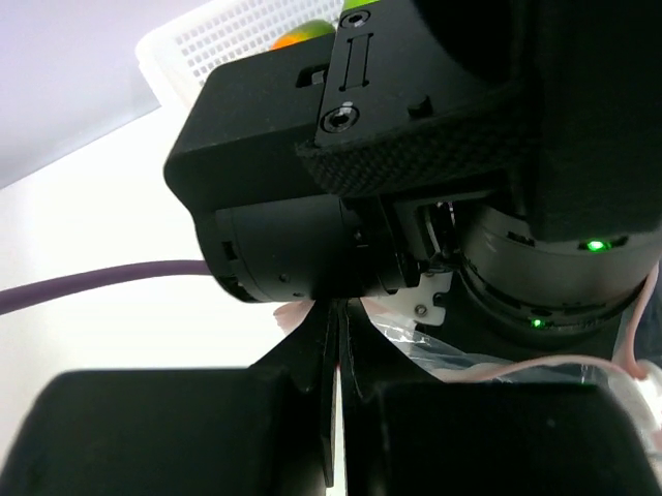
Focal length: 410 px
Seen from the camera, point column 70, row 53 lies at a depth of 49.3 cm.
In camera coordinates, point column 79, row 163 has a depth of 53.8 cm.
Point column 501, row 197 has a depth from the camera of 8.9 cm.
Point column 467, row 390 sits 3.3 cm from the camera.
